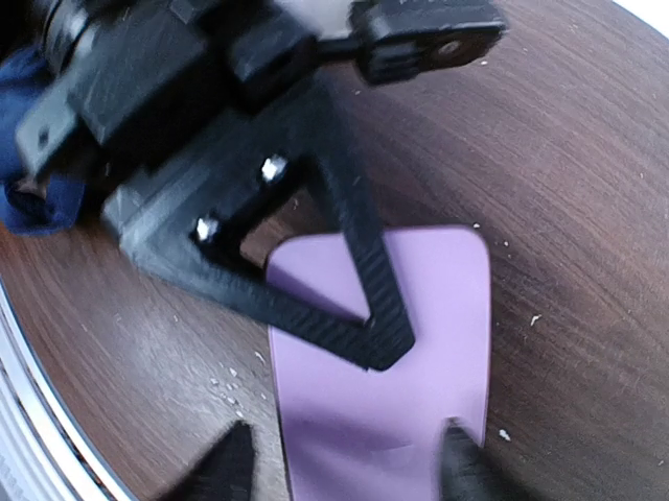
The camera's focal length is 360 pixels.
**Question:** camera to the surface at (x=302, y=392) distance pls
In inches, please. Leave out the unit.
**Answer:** 3.8

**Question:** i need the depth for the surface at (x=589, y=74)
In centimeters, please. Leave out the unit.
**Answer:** 24.2

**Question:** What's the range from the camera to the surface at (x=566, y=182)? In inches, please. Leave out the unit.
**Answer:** 8.2

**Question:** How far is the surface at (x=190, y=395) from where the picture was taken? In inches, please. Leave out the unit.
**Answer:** 7.3

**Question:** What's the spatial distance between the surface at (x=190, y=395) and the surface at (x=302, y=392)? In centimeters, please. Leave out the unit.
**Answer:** 12.5

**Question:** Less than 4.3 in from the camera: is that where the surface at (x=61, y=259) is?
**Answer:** no

